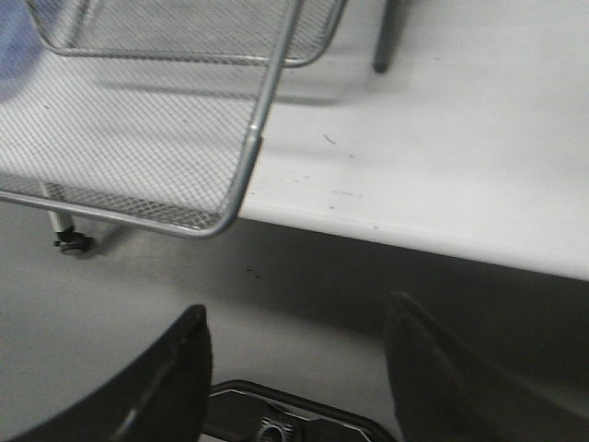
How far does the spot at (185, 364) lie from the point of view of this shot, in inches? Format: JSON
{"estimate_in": 3.5}

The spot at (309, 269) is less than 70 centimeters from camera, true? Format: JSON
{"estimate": false}

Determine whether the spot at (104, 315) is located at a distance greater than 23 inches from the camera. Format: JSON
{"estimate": true}

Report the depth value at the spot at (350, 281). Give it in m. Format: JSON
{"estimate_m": 0.982}

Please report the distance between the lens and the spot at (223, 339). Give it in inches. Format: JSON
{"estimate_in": 41.7}

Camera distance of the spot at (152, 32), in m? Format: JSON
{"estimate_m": 0.387}

